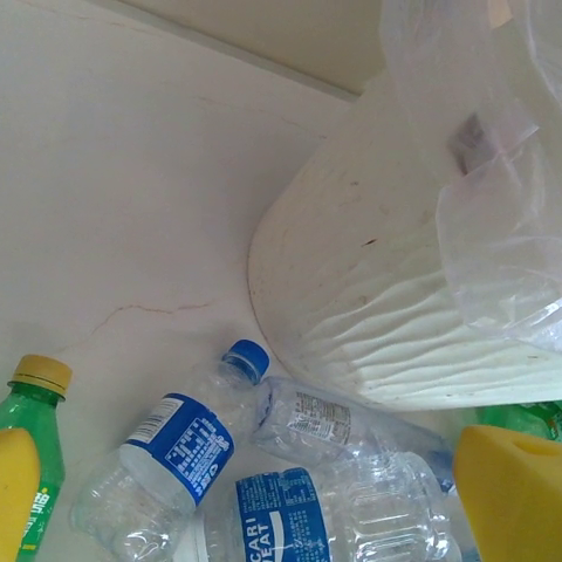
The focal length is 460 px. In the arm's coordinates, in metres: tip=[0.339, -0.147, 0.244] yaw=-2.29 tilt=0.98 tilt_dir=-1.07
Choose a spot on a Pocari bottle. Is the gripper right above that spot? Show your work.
Pocari bottle: pixel (136, 504)
Going straight down, the gripper lands at: (92, 481)
Error right in the image ≈ 0.025 m
Error up in the image ≈ -0.010 m
Image right, in the arm's axes = (cos(yaw), sin(yaw)) = (cos(-2.29), sin(-2.29)) = (-0.659, -0.752)
Image up, in the arm's axes = (-sin(yaw), cos(yaw)) = (0.752, -0.659)
Move = error right × image right + error up × image up = 0.025 × (-0.659, -0.752) + (-0.010) × (0.752, -0.659) = (-0.024, -0.012) m
Target = tip + move = (0.339, -0.147) + (-0.024, -0.012) = (0.315, -0.159) m
Distance to move = √((-0.024)² + (-0.012)²) = 0.027 m
Lined up (within 0.02 m)? 0.027 ≥ 0.02, so no
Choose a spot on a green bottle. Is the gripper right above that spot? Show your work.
Green bottle: pixel (40, 381)
Going straight down, the gripper lands at: (92, 481)
Error right in the image ≈ -0.032 m
Error up in the image ≈ 0.050 m
Image right, in the arm's axes = (cos(yaw), sin(yaw)) = (cos(-2.29), sin(-2.29)) = (-0.659, -0.752)
Image up, in the arm's axes = (-sin(yaw), cos(yaw)) = (0.752, -0.659)
Move = error right × image right + error up × image up = -0.032 × (-0.659, -0.752) + 0.050 × (0.752, -0.659) = (0.059, -0.009) m
Target = tip + move = (0.339, -0.147) + (0.059, -0.009) = (0.398, -0.156) m
Distance to move = √(0.059² + (-0.009)²) = 0.060 m
Lined up (within 0.02 m)? 0.060 ≥ 0.02, so no
